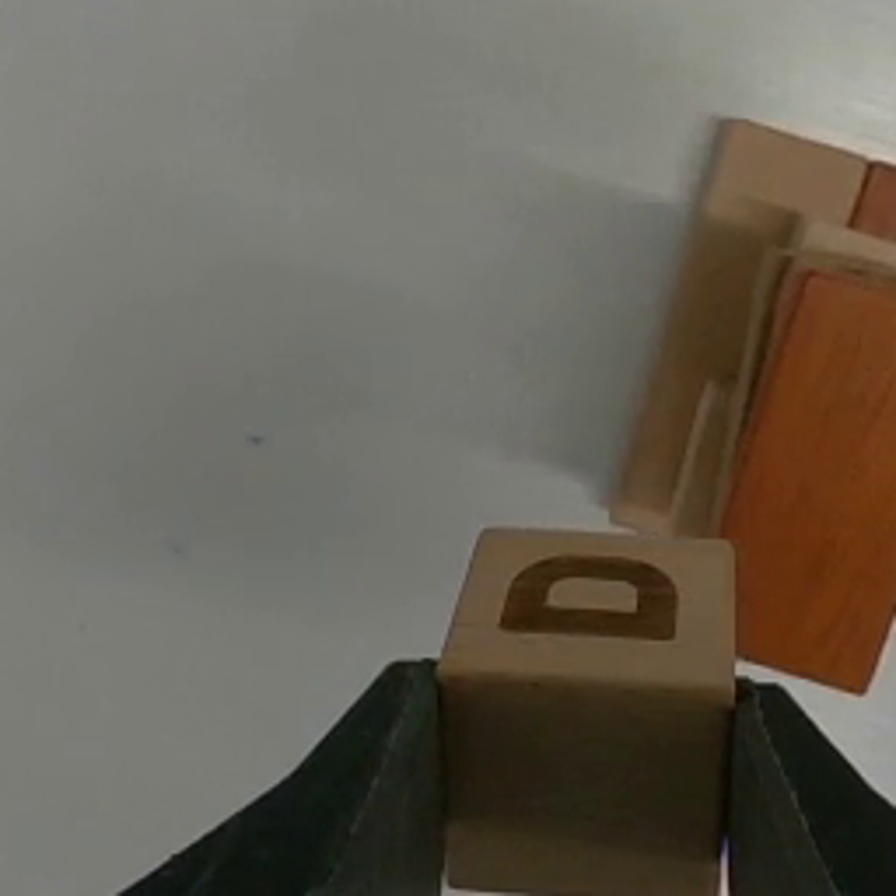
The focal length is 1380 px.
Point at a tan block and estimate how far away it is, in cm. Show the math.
Position in the image: (593, 642)
Edges: (572, 893), (596, 533)
Size in the image = sqrt((596 - 572)**2 + (893 - 533)**2) = 361 px
Real size ~ 3.9 cm
Distance from the camera = focal length * real size / size in the image = 1380 * 3.9 / 361 = 14.9 cm
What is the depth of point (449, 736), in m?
0.14
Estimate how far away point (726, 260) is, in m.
0.29
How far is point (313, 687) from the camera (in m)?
0.33
